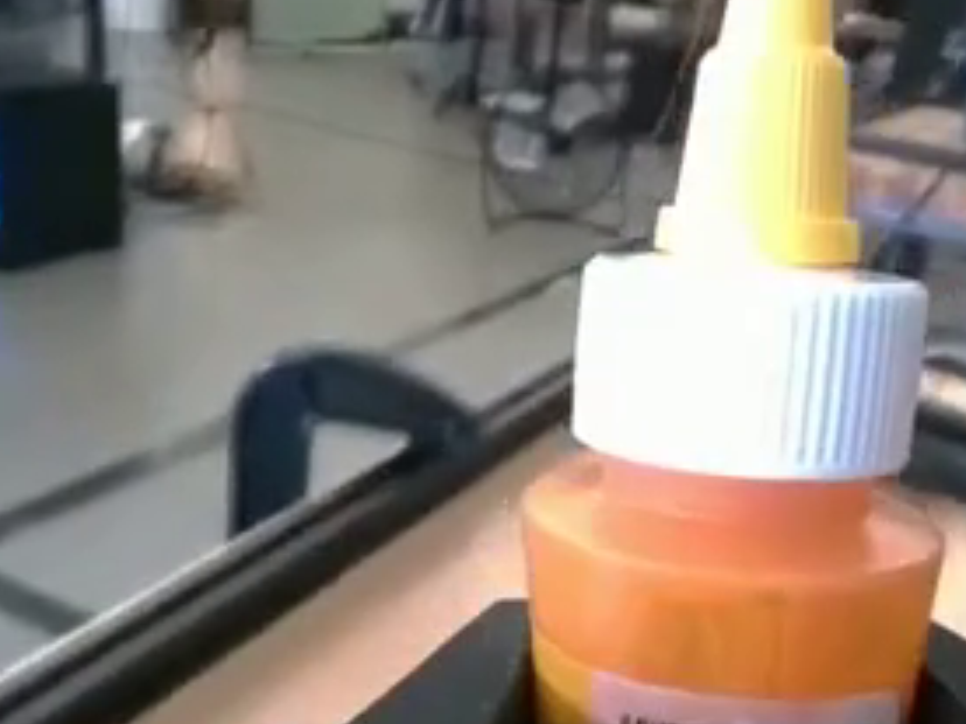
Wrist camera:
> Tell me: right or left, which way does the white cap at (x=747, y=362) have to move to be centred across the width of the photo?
left
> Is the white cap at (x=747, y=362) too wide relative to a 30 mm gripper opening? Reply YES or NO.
NO
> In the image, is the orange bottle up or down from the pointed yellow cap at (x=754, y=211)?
down
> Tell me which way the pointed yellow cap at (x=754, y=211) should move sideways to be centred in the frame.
left
